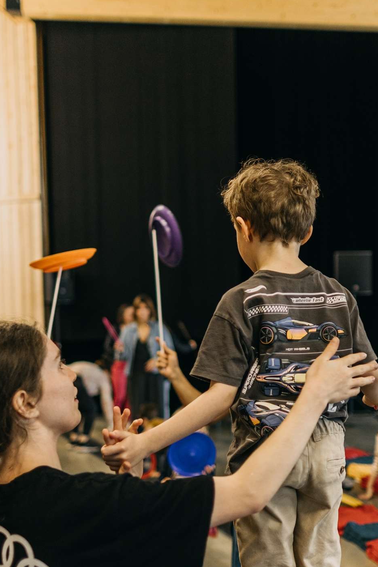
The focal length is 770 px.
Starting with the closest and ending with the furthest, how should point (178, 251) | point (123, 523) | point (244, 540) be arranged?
1. point (123, 523)
2. point (244, 540)
3. point (178, 251)

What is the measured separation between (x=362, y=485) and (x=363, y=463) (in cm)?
73

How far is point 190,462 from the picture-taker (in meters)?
4.60

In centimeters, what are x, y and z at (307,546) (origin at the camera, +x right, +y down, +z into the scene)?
(28, 62, 177)

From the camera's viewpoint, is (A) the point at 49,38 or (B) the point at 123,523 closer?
(B) the point at 123,523

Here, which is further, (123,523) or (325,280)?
(325,280)

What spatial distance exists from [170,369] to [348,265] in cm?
912

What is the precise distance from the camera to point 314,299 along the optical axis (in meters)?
1.82

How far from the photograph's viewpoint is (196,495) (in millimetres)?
1214

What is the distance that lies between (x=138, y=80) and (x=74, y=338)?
3500mm

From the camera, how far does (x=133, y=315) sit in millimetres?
9260

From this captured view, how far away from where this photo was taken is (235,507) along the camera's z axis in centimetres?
126

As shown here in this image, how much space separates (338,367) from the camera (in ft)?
4.95

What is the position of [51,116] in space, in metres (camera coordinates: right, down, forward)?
(-1.79, -2.15, 10.21)

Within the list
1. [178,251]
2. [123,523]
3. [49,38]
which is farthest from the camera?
[49,38]

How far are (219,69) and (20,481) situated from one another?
9.61m

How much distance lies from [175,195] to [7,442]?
29.8 feet

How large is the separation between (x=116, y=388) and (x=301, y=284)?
288 inches

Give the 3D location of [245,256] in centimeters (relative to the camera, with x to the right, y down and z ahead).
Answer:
(15, -7, 199)

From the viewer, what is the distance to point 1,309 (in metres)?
10.4

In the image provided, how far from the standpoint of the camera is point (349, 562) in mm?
5521

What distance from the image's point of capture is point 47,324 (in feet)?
32.7
